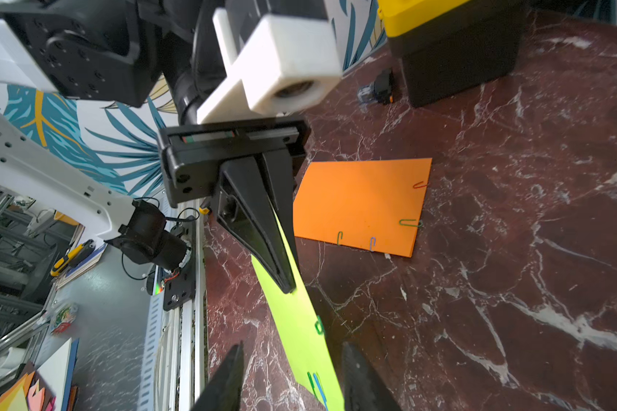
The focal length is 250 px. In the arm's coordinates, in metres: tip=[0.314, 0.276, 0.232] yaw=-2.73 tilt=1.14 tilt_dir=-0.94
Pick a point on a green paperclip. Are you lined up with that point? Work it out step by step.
Green paperclip: pixel (320, 325)
Going straight down, the gripper lands at: (335, 373)
Gap right in the picture ≈ -0.002 m
Gap up in the picture ≈ 0.020 m
Picture right, in the arm's axes = (cos(yaw), sin(yaw)) = (cos(-2.73), sin(-2.73)) = (-0.916, -0.400)
Picture up, in the arm's axes = (-sin(yaw), cos(yaw)) = (0.400, -0.916)
Move = gap right × picture right + gap up × picture up = -0.002 × (-0.916, -0.400) + 0.020 × (0.400, -0.916) = (0.010, -0.018) m
Target = tip + move = (0.314, 0.276) + (0.010, -0.018) = (0.324, 0.258) m
Length of the move = √(0.010² + (-0.018)²) = 0.021 m
Lined up (within 0.02 m)? 0.021 ≥ 0.02, so no
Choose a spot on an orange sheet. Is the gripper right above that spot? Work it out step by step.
Orange sheet: pixel (361, 204)
Going straight down, the gripper lands at: (335, 373)
Gap right in the picture ≈ 0.015 m
Gap up in the picture ≈ 0.222 m
Picture right, in the arm's axes = (cos(yaw), sin(yaw)) = (cos(-2.73), sin(-2.73)) = (-0.916, -0.400)
Picture up, in the arm's axes = (-sin(yaw), cos(yaw)) = (0.400, -0.916)
Move = gap right × picture right + gap up × picture up = 0.015 × (-0.916, -0.400) + 0.222 × (0.400, -0.916) = (0.075, -0.209) m
Target = tip + move = (0.314, 0.276) + (0.075, -0.209) = (0.389, 0.067) m
Length of the move = √(0.075² + (-0.209)²) = 0.222 m
Lined up (within 0.02 m)? 0.222 ≥ 0.02, so no
